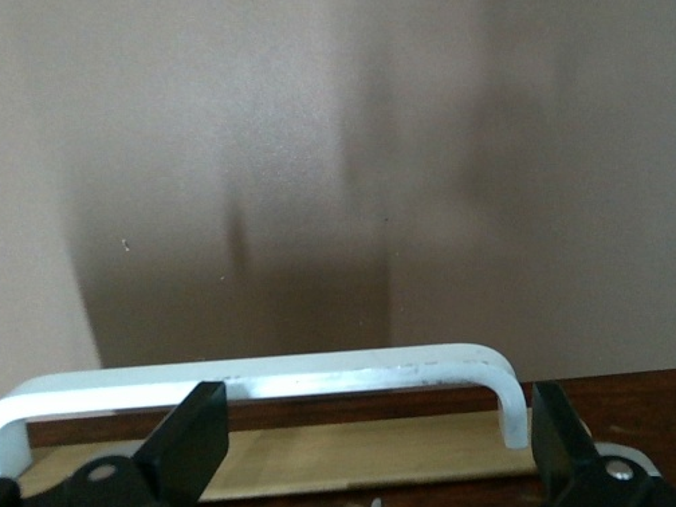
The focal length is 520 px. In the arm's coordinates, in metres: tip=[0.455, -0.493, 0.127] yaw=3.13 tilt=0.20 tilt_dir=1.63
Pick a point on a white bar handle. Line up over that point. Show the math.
White bar handle: pixel (299, 374)
Where the gripper would land: (390, 241)
Gap right in the picture: about -0.023 m
Gap up in the picture: about 0.014 m, after correcting for the viewing angle (in raw pixels, the point is below the landing spot)
Picture right, in the arm's axes = (cos(yaw), sin(yaw)) = (cos(3.13), sin(3.13)) = (-1.000, 0.012)
Picture up, in the arm's axes = (-sin(yaw), cos(yaw)) = (-0.012, -1.000)
Move = gap right * picture right + gap up * picture up = -0.023 * (-1.000, 0.012) + 0.014 * (-0.012, -1.000) = (0.023, -0.014) m
Target = tip + move = (0.455, -0.493) + (0.023, -0.014) = (0.478, -0.507) m
Distance to move = sqrt(0.023^2 + (-0.014)^2) = 0.027 m
Lined up already (within 0.02 m)? 0.027 >= 0.02, so no
